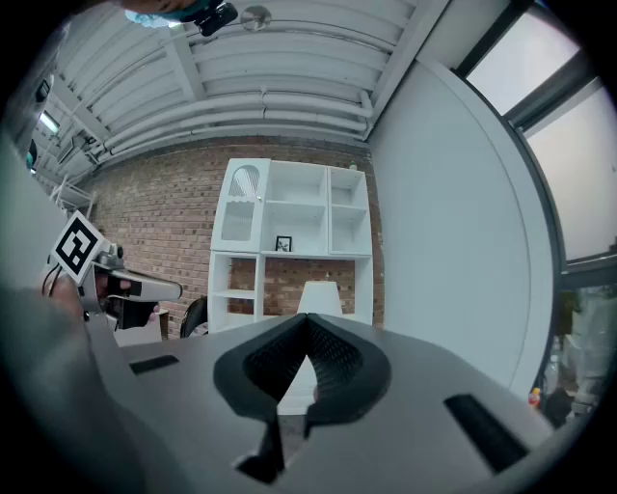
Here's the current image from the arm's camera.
dist the point at (x=200, y=137) to the point at (x=366, y=151) (cm)? A rough figure will do. Answer: 193 centimetres.
What's the distance to the point at (x=362, y=294) from the camera position (cm)? A rough figure will do. Answer: 97 centimetres.
How far is the point at (x=366, y=151) from me, looking through this camera (cm)? A rough figure will do. Answer: 144 centimetres.
What's the front-to-back distance from the point at (x=430, y=151) to the point at (x=328, y=153), relative to the camera (cm)? A rough figure will do. Answer: 68 centimetres.
